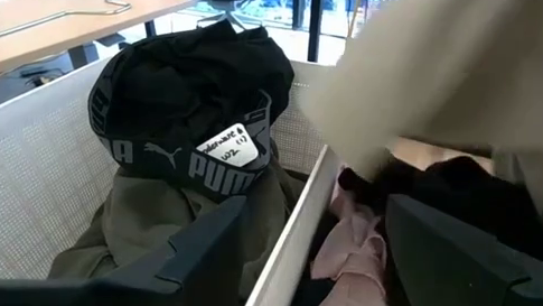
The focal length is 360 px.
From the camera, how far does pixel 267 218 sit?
0.30m

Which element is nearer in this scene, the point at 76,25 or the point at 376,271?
the point at 376,271

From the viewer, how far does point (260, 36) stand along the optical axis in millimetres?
393

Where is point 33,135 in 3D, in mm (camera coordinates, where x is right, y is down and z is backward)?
(-235, -18, -357)

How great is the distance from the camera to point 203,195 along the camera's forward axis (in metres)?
0.32

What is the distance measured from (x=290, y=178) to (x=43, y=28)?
1101mm

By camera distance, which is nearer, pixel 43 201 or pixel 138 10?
pixel 43 201

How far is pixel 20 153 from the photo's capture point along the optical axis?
35.0 centimetres

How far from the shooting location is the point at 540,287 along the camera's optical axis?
0.06 meters

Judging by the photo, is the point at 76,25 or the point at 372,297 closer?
the point at 372,297

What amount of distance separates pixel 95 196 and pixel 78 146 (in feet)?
0.25

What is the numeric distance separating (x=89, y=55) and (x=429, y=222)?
1478mm

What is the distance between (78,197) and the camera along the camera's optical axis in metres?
0.43

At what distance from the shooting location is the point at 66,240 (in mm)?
425

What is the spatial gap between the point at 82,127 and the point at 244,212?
37.5 cm

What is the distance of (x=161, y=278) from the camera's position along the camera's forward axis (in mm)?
60

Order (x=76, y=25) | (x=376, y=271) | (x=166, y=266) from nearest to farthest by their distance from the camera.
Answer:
(x=166, y=266) → (x=376, y=271) → (x=76, y=25)

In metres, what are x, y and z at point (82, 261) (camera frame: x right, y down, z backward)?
(-0.158, 0.091, -0.302)

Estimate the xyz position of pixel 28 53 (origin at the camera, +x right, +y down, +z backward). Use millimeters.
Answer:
(-631, -259, -940)

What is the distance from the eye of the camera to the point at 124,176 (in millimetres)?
350

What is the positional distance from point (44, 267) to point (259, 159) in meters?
0.28

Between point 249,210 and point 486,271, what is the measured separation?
24.6cm

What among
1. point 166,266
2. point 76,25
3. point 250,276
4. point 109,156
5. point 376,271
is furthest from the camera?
point 76,25
